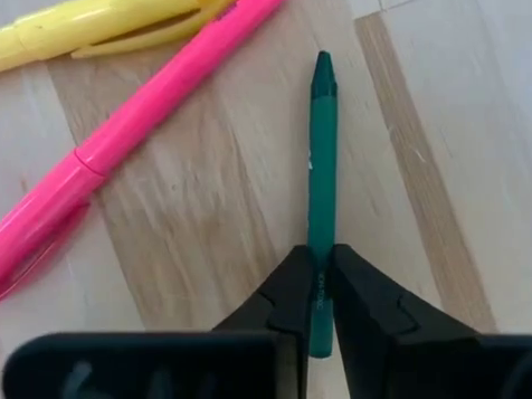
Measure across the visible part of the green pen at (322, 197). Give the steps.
True span ≈ 8.5 cm
Edges: (319, 357), (325, 52)
Apparent span = √((325 − 319)² + (357 − 52)²) = 305 px
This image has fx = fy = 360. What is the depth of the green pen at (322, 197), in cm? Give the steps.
Depth = focal length × true span / apparent span = 360 × 8.5 / 305 = 10.0 cm
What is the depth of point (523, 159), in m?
0.102
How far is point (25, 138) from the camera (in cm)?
9.7
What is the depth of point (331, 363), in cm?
10.8
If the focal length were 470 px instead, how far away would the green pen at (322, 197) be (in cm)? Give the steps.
Depth = focal length × true span / apparent span = 470 × 8.5 / 305 = 13.1 cm
